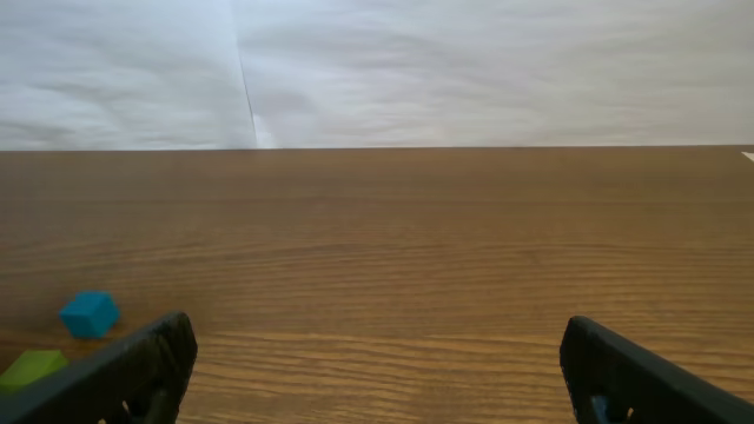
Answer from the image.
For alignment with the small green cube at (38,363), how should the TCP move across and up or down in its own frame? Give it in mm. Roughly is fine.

Move the gripper 235 millimetres to the left and 142 millimetres down.

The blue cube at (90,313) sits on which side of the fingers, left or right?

Easy: left.

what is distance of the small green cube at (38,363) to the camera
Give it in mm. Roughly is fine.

I'd say 265 millimetres.

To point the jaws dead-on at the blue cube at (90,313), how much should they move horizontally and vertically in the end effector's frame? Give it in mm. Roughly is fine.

To line the gripper up with the blue cube at (90,313) in its own frame, it should move 234 millimetres to the left and 143 millimetres down.

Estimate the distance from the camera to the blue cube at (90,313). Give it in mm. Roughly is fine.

I'd estimate 309 millimetres.

